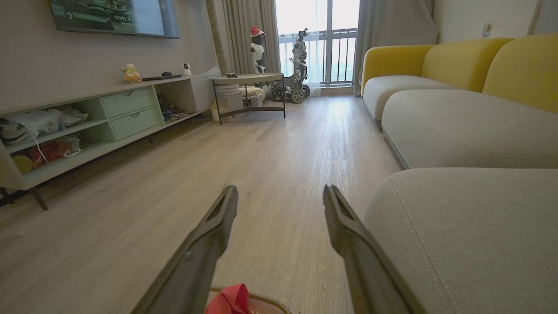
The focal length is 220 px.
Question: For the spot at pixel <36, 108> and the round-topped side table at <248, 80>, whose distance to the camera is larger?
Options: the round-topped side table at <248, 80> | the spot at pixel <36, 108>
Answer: the round-topped side table at <248, 80>

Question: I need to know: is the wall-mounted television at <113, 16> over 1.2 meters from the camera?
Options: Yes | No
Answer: Yes

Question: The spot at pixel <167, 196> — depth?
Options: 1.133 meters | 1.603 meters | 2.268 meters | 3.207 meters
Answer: 1.133 meters

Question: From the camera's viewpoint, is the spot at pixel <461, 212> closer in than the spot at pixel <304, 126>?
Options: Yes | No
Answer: Yes

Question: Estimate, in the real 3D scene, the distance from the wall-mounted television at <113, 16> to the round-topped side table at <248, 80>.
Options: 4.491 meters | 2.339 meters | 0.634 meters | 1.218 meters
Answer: 1.218 meters

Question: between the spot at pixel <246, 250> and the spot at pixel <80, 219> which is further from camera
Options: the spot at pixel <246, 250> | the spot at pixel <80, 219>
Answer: the spot at pixel <80, 219>

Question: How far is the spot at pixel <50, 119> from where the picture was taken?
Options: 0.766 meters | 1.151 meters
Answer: 1.151 meters

